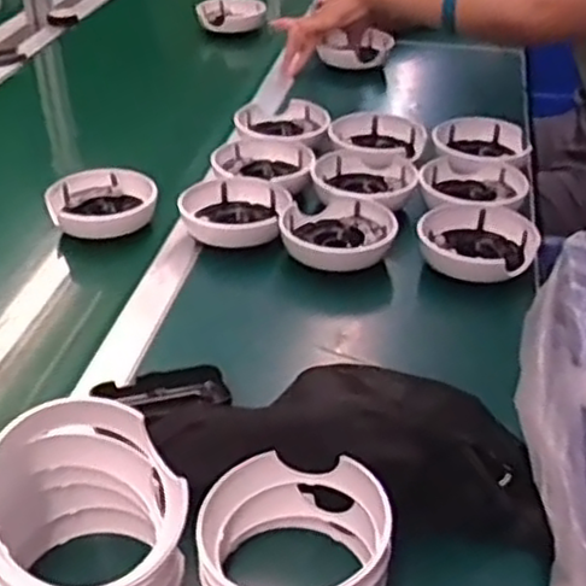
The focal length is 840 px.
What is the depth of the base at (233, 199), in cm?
88.9
